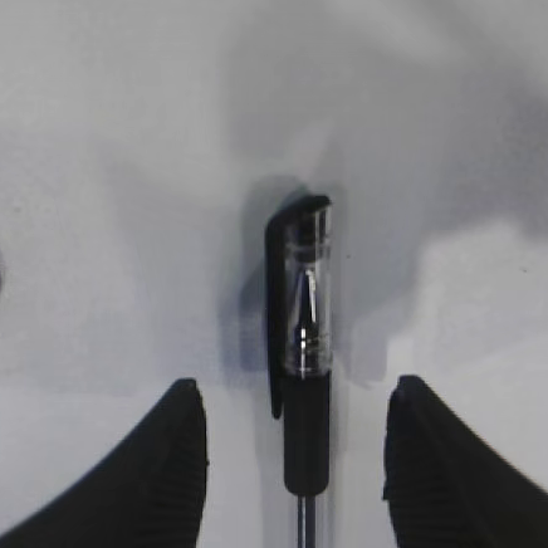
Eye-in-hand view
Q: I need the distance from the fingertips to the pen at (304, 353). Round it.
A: 1 cm.
